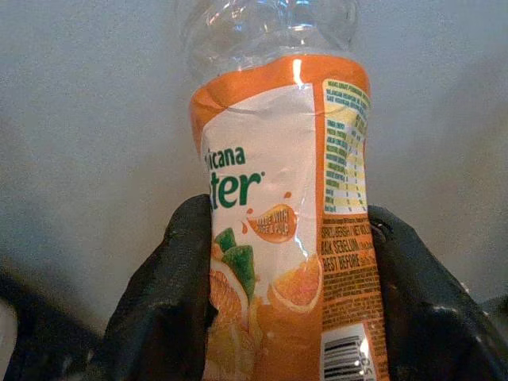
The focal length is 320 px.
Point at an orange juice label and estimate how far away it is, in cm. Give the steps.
Location: (281, 126)
Opposite edges: (212, 223), (366, 216)
Size in the image = √((366 - 212)² + (223 - 216)²) = 154 px
True size ≈ 3.6 cm
Distance = focal length × true size / size in the image = 320 × 3.6 / 154 = 7.5 cm
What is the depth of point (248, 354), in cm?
6.7
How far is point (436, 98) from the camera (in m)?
0.31
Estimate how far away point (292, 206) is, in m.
0.07
